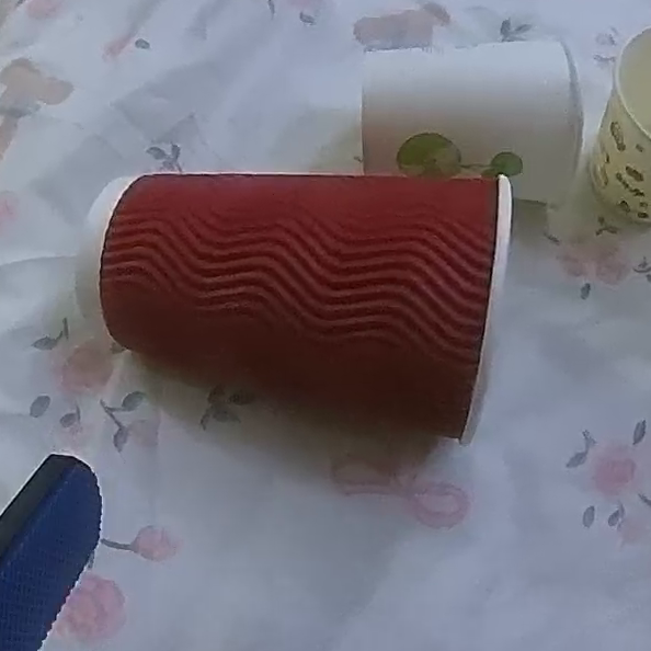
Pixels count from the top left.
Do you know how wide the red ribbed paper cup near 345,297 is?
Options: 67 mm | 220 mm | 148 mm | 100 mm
67 mm

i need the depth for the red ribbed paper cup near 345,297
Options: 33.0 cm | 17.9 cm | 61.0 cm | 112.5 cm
17.9 cm

